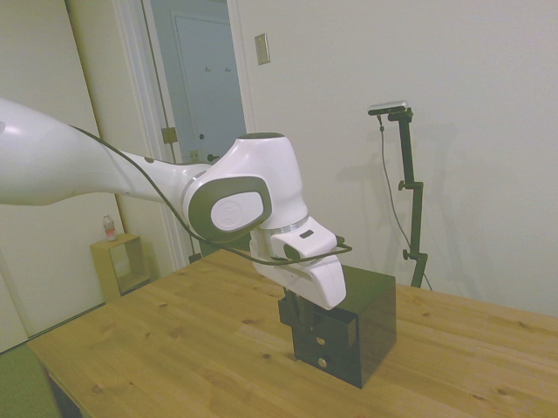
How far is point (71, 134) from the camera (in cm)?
37.3
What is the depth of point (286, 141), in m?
0.476
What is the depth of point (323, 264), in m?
0.474
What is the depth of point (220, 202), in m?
0.425
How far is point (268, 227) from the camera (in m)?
0.491
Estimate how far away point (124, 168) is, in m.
0.475
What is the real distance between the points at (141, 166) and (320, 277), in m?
0.295
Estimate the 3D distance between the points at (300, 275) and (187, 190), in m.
0.206
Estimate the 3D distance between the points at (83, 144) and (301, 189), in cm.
28.0
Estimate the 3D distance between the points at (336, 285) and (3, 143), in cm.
40.9
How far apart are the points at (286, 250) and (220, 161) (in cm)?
15.3
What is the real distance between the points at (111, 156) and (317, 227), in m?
0.300
